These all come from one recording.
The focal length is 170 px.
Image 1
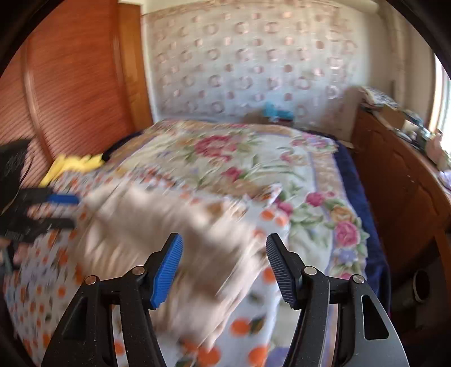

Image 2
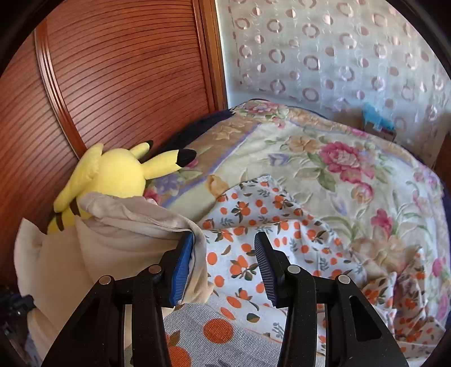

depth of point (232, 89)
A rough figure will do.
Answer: The camera is 1.5 m from point (232, 89).
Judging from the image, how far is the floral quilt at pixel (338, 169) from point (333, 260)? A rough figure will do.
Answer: Roughly 0.3 m.
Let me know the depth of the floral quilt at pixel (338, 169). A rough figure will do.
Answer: 0.5 m.
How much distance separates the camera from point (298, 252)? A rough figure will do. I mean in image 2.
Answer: 0.3 m from the camera.
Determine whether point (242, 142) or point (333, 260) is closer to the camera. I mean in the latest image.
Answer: Point (333, 260) is closest.
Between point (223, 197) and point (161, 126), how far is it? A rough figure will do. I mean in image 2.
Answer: That's roughly 0.4 m.
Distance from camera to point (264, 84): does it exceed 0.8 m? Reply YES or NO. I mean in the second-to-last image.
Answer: YES
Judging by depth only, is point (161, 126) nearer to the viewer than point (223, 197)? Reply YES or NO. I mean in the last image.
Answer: NO
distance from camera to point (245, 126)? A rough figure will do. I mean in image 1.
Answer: It's roughly 1.2 m from the lens.
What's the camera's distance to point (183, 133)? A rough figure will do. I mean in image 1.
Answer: About 1.1 m from the camera.
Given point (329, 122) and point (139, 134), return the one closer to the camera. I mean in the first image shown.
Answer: Pretty sure it's point (139, 134).
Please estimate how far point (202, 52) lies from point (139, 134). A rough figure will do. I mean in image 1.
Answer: Looks like 1.1 m.
